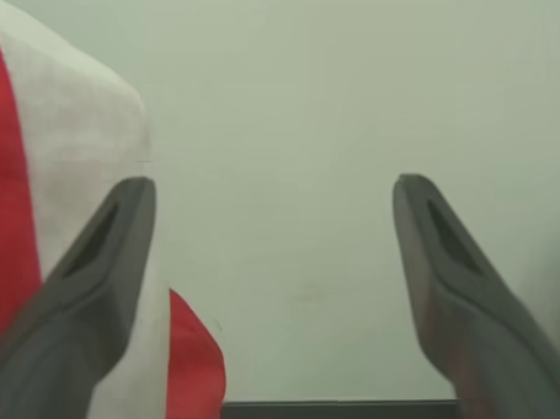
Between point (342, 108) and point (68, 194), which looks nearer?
point (68, 194)

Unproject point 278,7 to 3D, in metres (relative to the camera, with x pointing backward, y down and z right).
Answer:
(-0.540, -0.185, -0.001)

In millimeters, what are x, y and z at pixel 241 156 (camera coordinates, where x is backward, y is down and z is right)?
(-621, -56, -39)

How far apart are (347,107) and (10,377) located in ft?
1.698

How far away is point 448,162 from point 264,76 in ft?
0.642

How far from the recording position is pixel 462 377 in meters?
0.078

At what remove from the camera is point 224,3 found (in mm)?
550

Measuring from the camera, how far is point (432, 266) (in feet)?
0.280

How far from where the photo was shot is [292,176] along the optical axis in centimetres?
61.7

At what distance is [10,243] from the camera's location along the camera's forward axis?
0.144m

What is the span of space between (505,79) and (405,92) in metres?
0.088

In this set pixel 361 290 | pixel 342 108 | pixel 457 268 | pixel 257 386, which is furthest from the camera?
pixel 257 386

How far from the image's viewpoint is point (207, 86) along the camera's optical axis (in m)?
0.593

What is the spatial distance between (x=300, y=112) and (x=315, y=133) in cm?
2.5

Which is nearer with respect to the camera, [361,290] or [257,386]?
[361,290]

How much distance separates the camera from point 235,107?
597 mm

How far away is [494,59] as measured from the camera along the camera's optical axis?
20.27 inches

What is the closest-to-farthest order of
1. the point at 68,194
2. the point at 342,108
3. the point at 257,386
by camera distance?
the point at 68,194 → the point at 342,108 → the point at 257,386

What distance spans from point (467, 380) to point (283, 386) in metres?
0.710

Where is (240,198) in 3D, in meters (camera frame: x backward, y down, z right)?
(-0.644, -0.013, -0.042)

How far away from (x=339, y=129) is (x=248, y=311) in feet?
0.843

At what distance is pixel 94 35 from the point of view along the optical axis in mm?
595
